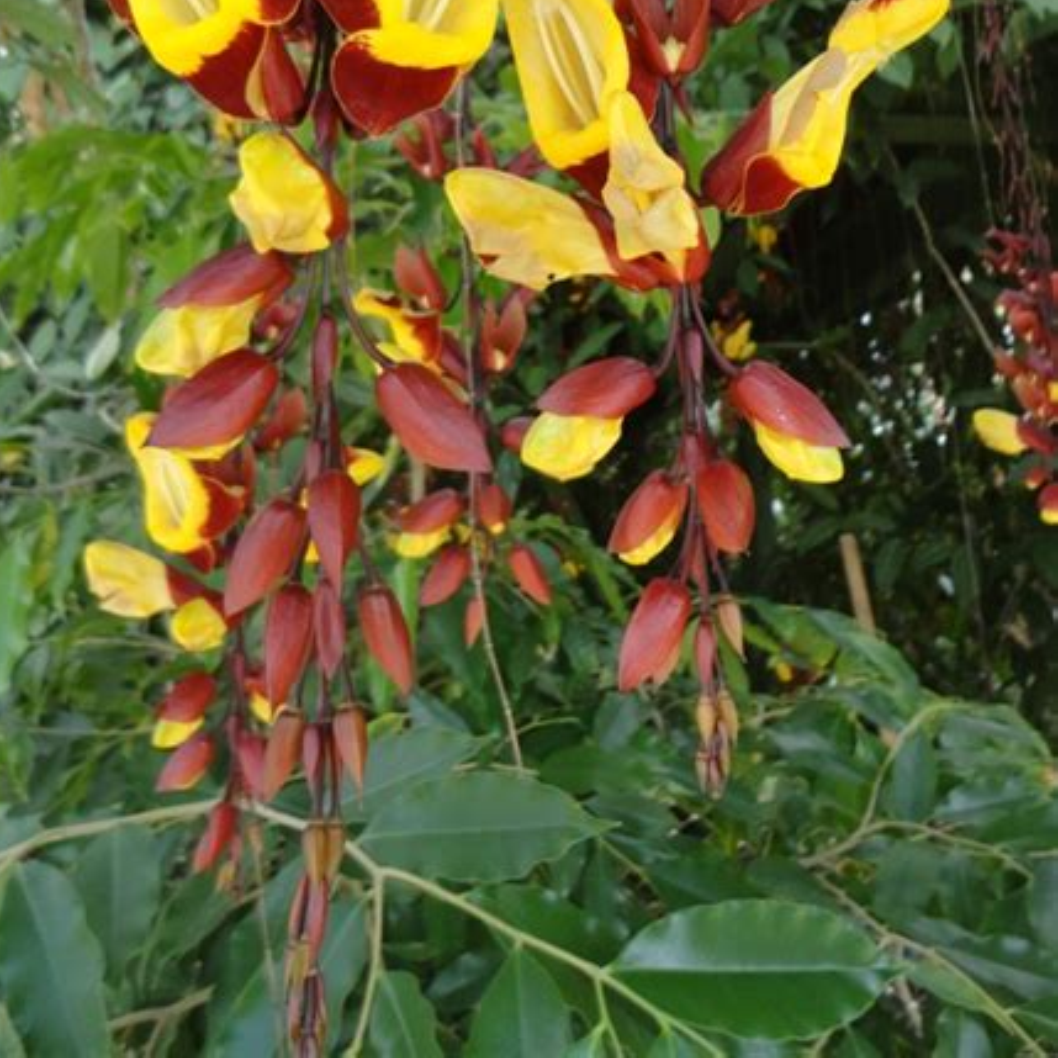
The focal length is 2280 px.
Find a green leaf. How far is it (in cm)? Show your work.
Location: (755, 967)
Edge pixels: (615, 963), (884, 975)
Size in the image = √((884 − 615)² + (975 − 963)²) = 269 px
True size ≈ 5.7 cm
Depth = focal length × true size ÷ size in the image = 2280 × 5.7 ÷ 269 = 48.3 cm
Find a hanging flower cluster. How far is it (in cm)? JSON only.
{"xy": [647, 205], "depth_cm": 37.4}
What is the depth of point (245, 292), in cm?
36.3
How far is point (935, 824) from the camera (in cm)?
69.0
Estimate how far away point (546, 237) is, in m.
0.397
